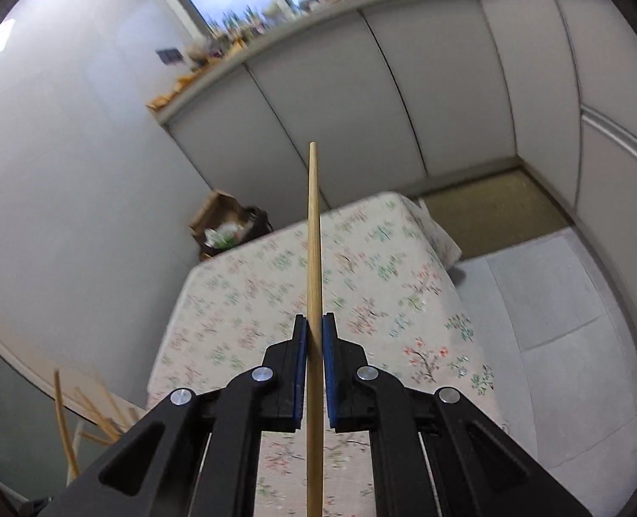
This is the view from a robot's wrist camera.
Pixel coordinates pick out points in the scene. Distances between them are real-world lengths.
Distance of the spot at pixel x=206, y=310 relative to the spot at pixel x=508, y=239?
33.8 inches.
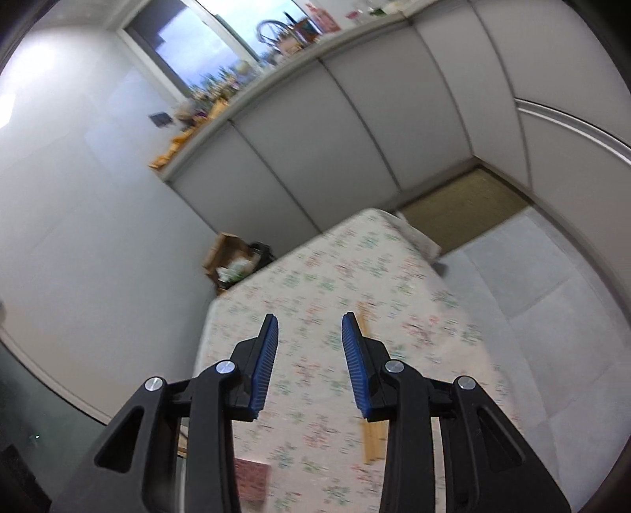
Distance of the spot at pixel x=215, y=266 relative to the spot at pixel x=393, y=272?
28.8 inches.
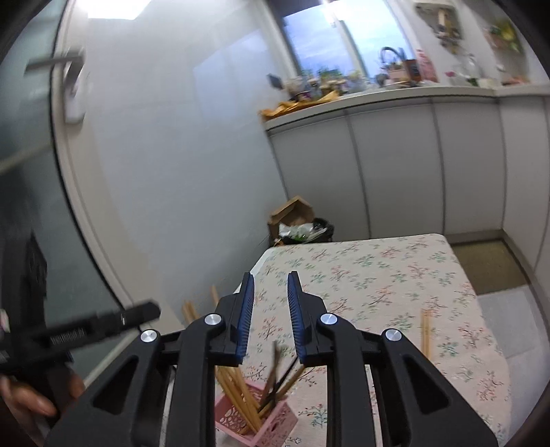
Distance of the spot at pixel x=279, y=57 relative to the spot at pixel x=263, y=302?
68.9 inches.
